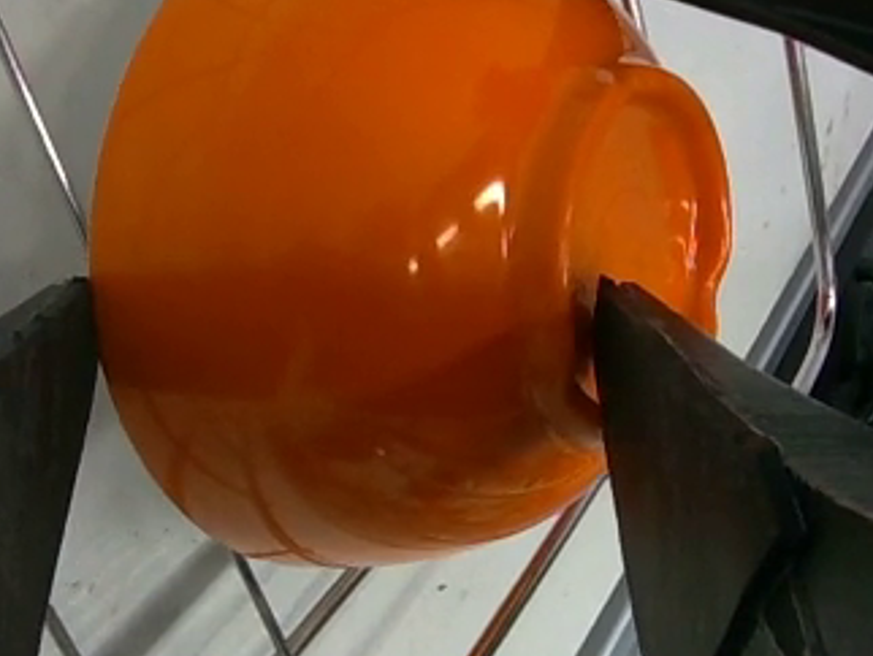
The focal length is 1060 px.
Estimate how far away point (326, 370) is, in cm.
13.3
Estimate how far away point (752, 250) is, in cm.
40.0
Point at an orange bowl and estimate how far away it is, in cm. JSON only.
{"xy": [394, 131], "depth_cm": 13.4}
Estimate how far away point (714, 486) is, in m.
0.098
